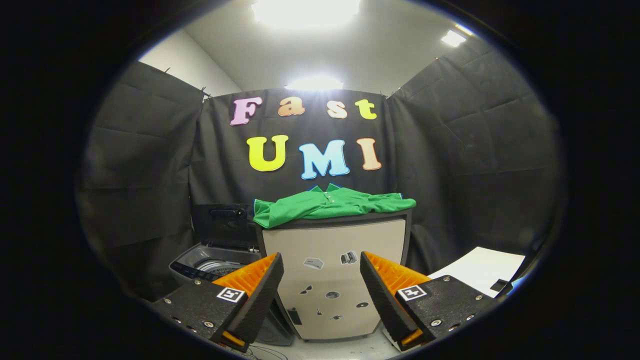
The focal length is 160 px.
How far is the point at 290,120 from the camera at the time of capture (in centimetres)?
121.2

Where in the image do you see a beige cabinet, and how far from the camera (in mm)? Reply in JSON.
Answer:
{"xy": [335, 250], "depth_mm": 364}

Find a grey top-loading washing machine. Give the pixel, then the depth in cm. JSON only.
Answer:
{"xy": [214, 265], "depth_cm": 53.5}

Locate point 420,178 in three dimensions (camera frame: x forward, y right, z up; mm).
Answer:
(979, 647, 65)

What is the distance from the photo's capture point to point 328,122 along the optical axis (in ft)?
4.031

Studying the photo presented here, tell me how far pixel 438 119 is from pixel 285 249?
3.654 ft

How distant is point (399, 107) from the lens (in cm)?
111.9

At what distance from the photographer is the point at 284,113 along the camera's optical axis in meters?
1.214

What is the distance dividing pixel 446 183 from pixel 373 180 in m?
0.537

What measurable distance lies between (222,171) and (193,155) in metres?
0.303

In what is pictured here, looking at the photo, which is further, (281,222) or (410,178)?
(410,178)

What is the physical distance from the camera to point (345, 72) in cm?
212.6

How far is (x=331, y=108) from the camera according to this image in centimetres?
125.8

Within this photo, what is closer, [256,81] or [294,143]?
[294,143]

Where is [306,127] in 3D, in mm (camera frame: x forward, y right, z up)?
(1215, -143, 538)

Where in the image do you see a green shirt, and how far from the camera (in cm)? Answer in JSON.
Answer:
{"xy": [330, 205], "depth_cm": 39.0}

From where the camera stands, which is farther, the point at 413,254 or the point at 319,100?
the point at 319,100

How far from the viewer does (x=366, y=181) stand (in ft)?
3.836

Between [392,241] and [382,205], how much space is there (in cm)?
11.6

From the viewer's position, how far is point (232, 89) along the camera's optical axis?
196.8 cm
